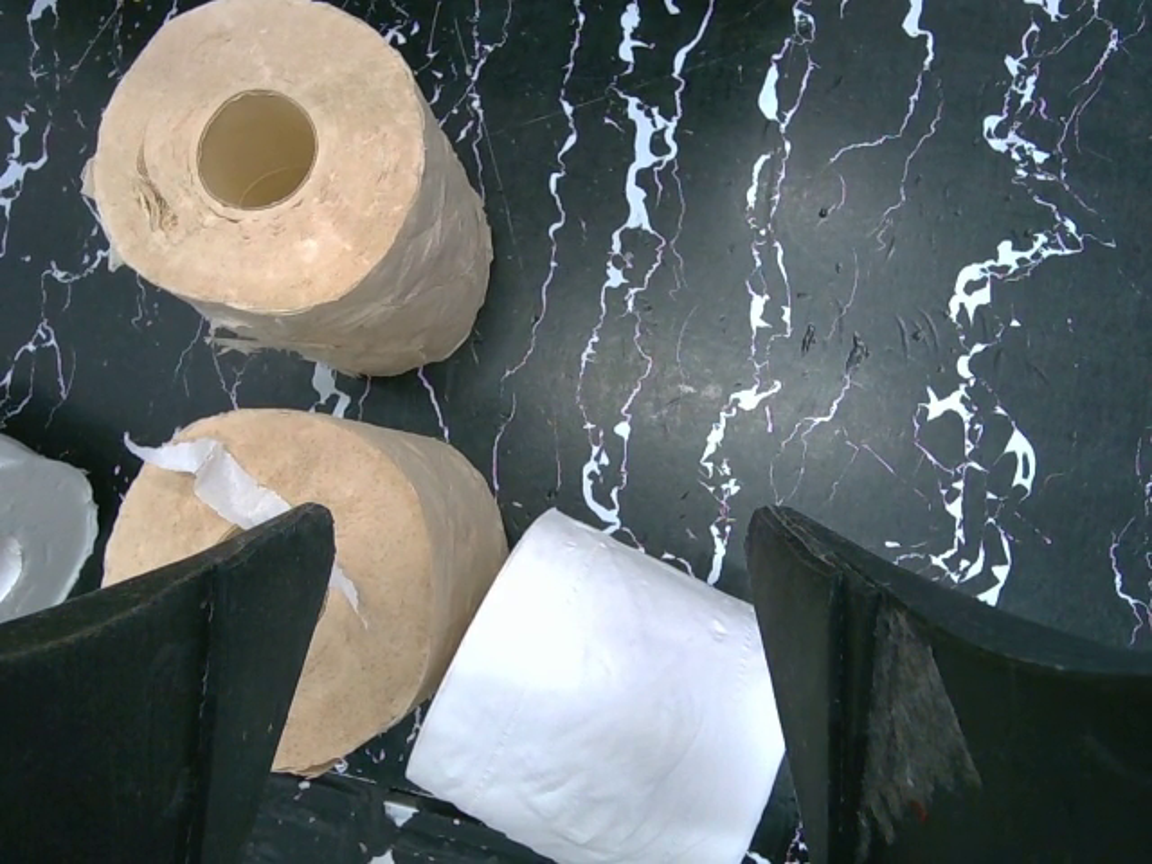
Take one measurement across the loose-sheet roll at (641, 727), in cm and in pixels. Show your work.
True size: about 9.8 cm
Edges: (464, 641), (768, 789)
Size in the image = sqrt((768 - 464)^2 + (789 - 641)^2) = 338 px
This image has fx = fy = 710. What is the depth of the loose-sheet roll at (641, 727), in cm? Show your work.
Depth = focal length * true size / size in the image = 710 * 9.8 / 338 = 20.6 cm
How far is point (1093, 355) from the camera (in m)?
0.296
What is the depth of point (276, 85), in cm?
22.7
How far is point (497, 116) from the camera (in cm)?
33.0
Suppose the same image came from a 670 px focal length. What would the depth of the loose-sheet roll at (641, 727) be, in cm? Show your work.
Depth = focal length * true size / size in the image = 670 * 9.8 / 338 = 19.4 cm
